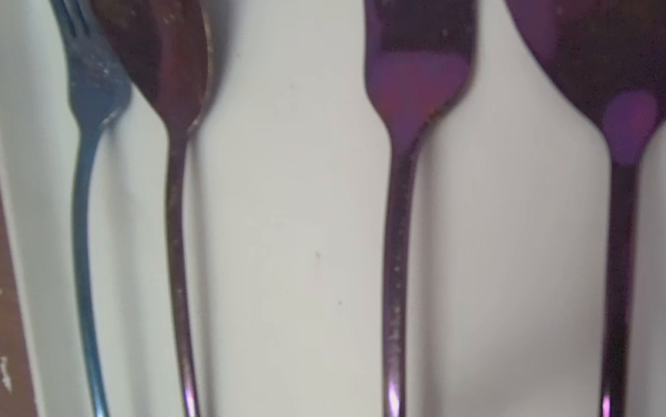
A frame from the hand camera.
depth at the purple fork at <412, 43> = 0.094 meters
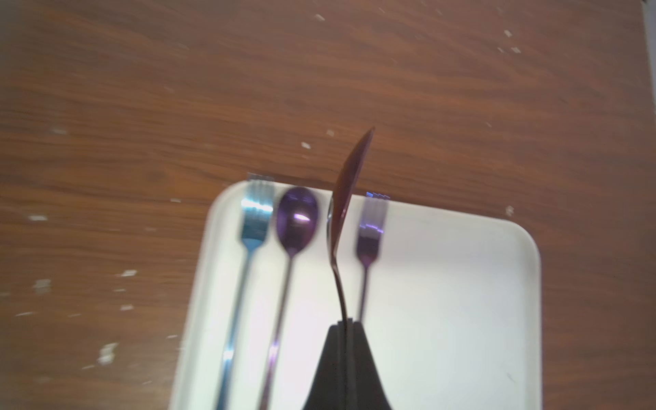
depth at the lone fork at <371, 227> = 0.219 meters
